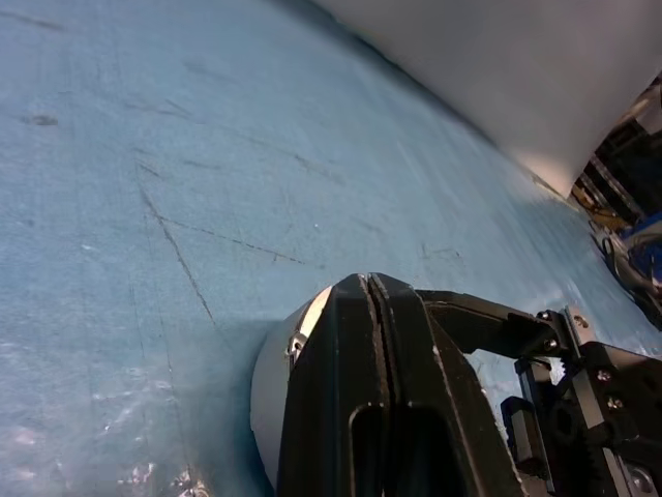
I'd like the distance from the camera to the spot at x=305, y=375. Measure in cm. Around 6.9 centimetres
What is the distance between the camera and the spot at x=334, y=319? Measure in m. Around 0.075 metres
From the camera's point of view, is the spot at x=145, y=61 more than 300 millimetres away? No
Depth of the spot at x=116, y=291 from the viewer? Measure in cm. Around 13.6 centimetres
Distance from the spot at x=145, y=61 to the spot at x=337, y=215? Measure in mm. Around 136 millimetres
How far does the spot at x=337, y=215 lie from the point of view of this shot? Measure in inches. Around 10.0 inches
